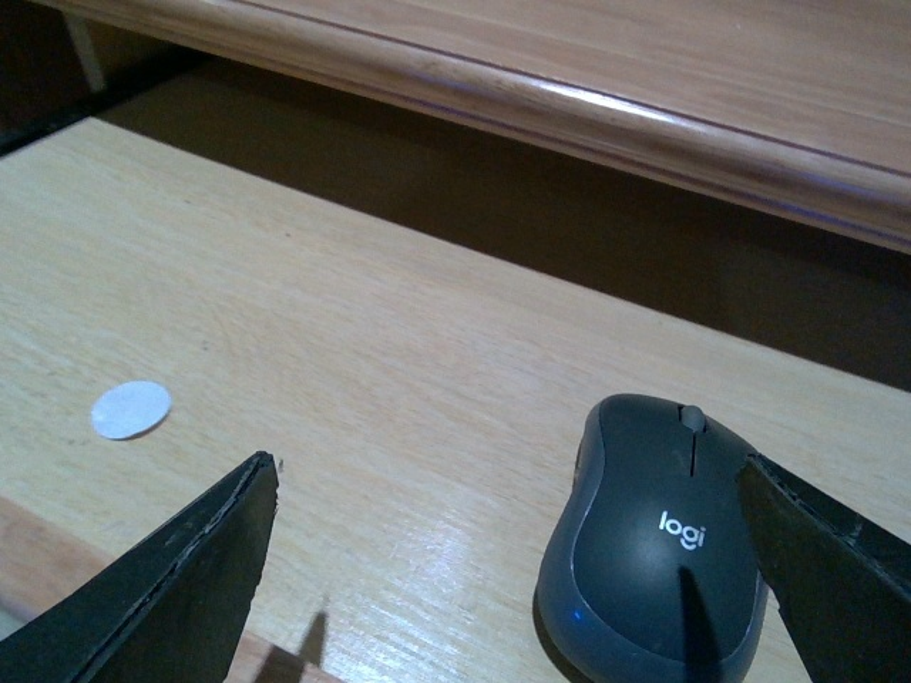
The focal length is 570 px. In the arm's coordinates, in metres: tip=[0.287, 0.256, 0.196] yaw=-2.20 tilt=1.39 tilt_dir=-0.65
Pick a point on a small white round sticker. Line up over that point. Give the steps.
Small white round sticker: at (133, 410)
Spot straight below the gripper: (459, 652)
Gap right in the image ≈ -0.113 m
Gap up in the image ≈ 0.071 m
Image right, in the arm's axes = (cos(yaw), sin(yaw)) = (cos(-2.20), sin(-2.20)) = (-0.589, -0.808)
Image up, in the arm's axes = (-sin(yaw), cos(yaw)) = (0.808, -0.589)
Move = gap right × image right + gap up × image up = -0.113 × (-0.589, -0.808) + 0.071 × (0.808, -0.589) = (0.124, 0.049) m
New position = tip + move = (0.287, 0.256) + (0.124, 0.049) = (0.411, 0.305) m
Length of the move = √(0.124² + 0.049²) = 0.133 m
Already lined up (within 0.02 m)? 0.133 ≥ 0.02, so no
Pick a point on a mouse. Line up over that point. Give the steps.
Mouse: at (655, 557)
Spot straight below the gripper: (459, 652)
Gap right in the image ≈ 0.045 m
Gap up in the image ≈ 0.010 m
Image right, in the arm's axes = (cos(yaw), sin(yaw)) = (cos(-2.20), sin(-2.20)) = (-0.589, -0.808)
Image up, in the arm's axes = (-sin(yaw), cos(yaw)) = (0.808, -0.589)
Move = gap right × image right + gap up × image up = 0.045 × (-0.589, -0.808) + 0.010 × (0.808, -0.589) = (-0.018, -0.042) m
New position = tip + move = (0.287, 0.256) + (-0.018, -0.042) = (0.269, 0.214) m
Length of the move = √((-0.018)² + (-0.042)²) = 0.046 m
Already lined up (within 0.02 m)? 0.046 ≥ 0.02, so no
